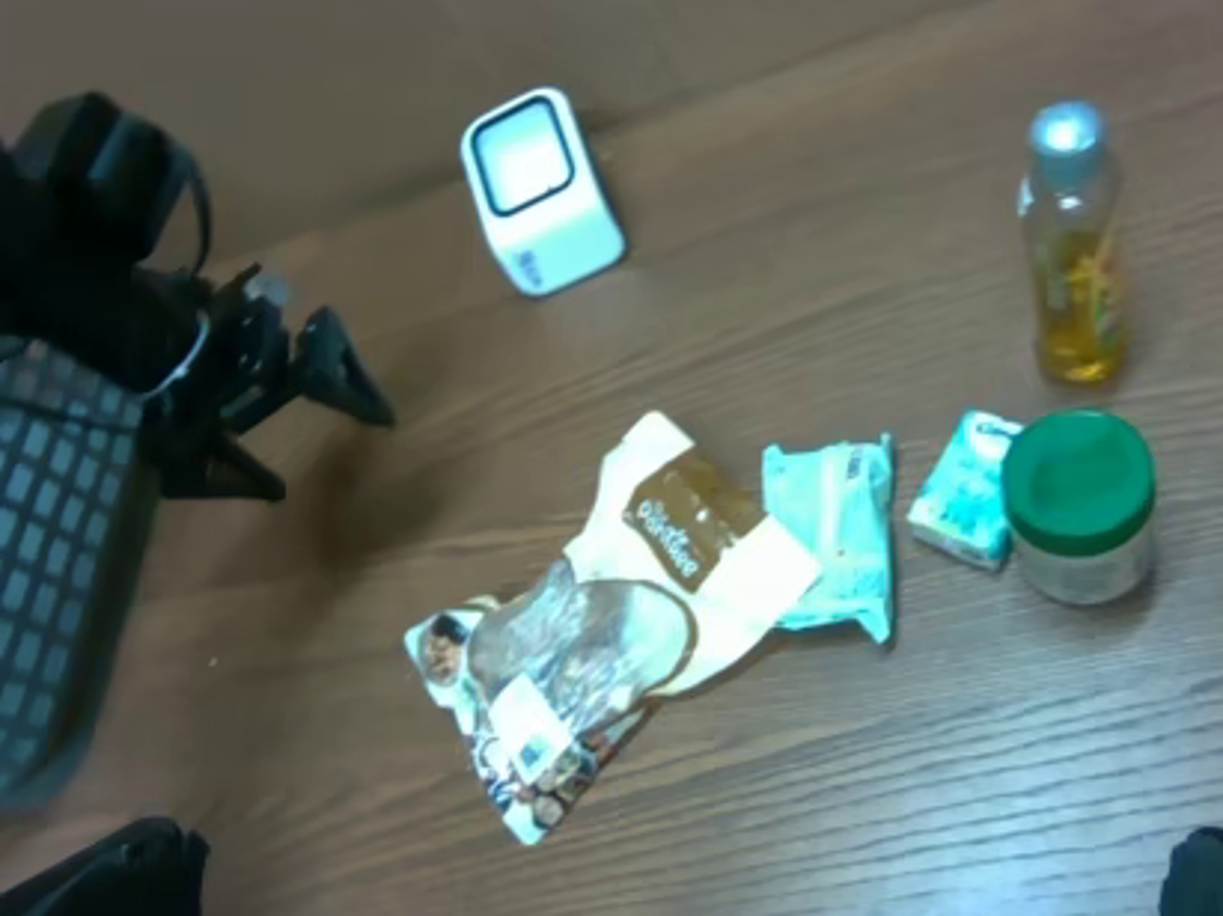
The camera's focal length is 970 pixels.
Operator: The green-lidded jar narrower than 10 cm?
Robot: yes
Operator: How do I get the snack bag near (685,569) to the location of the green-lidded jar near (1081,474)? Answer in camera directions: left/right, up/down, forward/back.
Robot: 17.8 cm right, 4.8 cm up, 10.8 cm back
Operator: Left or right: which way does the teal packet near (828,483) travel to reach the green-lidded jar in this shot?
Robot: right
